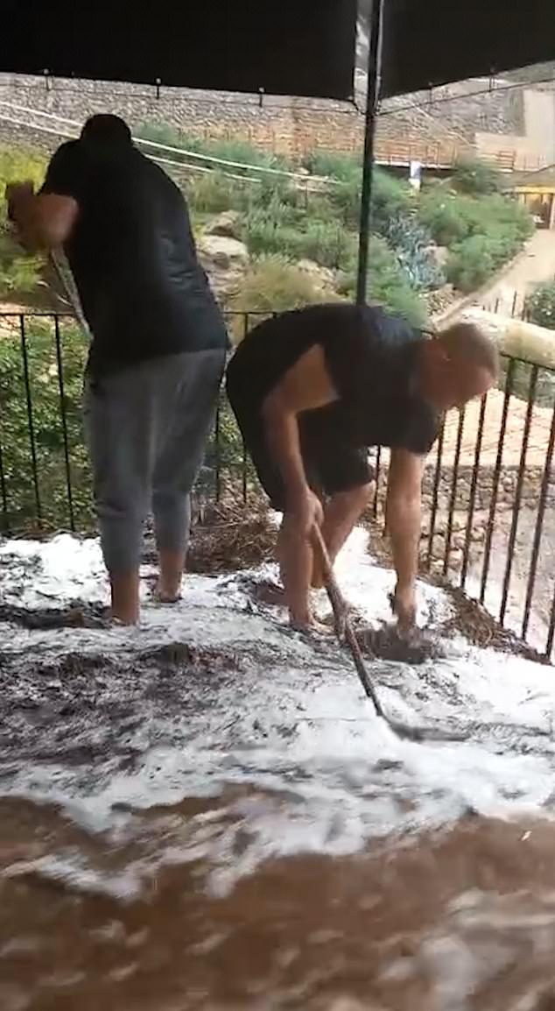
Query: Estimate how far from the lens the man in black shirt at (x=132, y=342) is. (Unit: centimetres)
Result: roughly 478 cm
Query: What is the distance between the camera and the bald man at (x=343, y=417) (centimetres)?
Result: roughly 476 cm
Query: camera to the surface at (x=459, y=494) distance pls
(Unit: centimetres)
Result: roughly 503 cm
